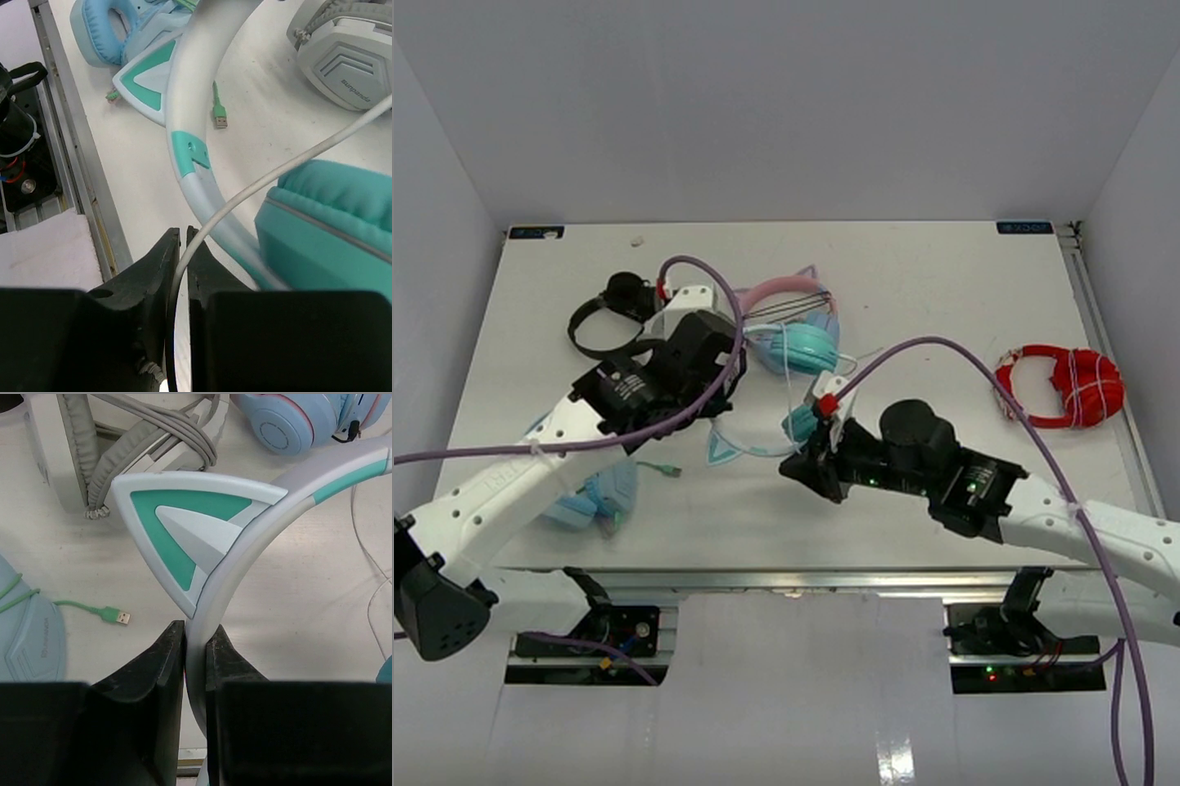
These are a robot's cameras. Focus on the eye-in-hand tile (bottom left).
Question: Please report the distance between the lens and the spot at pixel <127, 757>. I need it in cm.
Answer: 5.8 centimeters

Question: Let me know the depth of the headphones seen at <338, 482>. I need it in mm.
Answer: 98 millimeters

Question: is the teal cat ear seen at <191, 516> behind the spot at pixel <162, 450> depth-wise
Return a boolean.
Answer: False

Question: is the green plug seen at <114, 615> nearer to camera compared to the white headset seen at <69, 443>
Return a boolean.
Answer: False

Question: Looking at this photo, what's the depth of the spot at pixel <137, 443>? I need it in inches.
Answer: 9.6 inches

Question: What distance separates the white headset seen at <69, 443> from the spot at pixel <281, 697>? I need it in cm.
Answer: 27.2 centimeters

